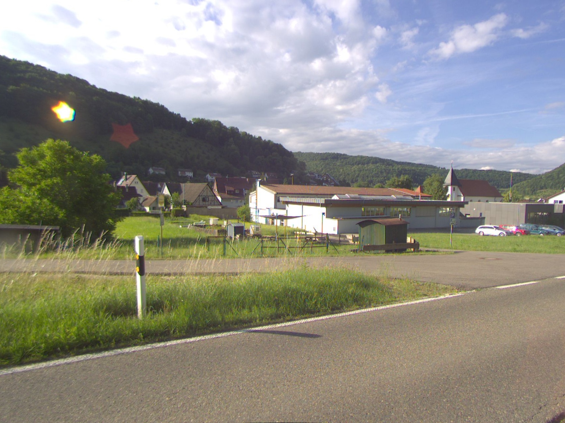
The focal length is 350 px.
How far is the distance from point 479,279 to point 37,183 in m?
30.6

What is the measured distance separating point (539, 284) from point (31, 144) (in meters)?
36.6

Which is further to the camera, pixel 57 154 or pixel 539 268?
pixel 57 154

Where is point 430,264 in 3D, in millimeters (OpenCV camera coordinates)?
(4920, 1679, 11460)

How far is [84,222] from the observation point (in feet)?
100

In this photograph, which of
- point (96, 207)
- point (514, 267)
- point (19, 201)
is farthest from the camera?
point (96, 207)

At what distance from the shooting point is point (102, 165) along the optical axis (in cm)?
3303

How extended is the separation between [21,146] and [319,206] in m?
36.7

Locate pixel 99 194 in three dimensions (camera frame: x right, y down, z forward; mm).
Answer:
(-15865, -1392, 30254)

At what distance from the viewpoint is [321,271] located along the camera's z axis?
6.59 meters

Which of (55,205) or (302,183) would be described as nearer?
(55,205)

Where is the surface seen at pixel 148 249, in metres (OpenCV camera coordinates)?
(-6.77, 1.86, 17.65)

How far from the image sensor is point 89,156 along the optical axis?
109 feet

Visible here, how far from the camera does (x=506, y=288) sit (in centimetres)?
688

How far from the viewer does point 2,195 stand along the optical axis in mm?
29451

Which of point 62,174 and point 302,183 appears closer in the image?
point 62,174

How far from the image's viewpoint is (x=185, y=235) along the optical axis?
102 ft

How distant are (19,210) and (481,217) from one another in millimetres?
75642

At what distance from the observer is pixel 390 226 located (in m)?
20.9

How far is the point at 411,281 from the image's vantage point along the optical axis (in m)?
8.36

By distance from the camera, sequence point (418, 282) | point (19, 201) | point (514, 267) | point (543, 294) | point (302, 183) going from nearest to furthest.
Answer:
point (543, 294)
point (418, 282)
point (514, 267)
point (19, 201)
point (302, 183)

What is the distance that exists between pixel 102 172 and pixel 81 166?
1941 mm

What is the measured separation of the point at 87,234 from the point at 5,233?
10.8 m
